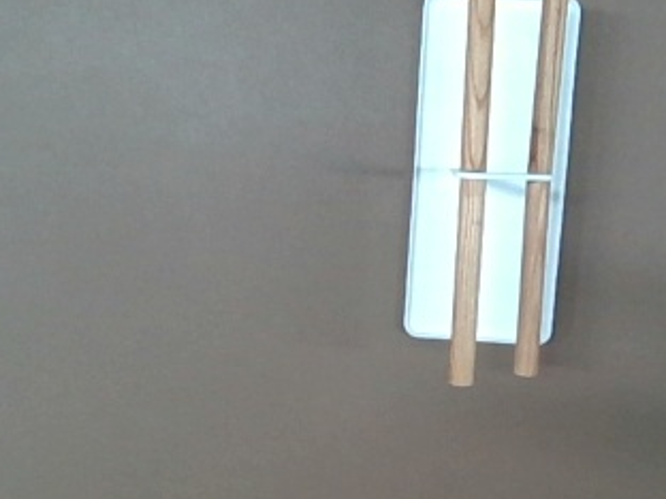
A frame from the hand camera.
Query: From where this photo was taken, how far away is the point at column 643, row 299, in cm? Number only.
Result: 57.6
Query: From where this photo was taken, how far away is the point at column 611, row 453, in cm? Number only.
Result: 59.0
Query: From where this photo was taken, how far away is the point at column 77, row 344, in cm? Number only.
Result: 63.5
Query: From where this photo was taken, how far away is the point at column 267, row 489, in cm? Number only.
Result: 62.8
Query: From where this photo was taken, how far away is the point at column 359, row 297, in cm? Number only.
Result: 60.3
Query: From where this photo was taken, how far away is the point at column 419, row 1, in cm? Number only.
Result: 57.6
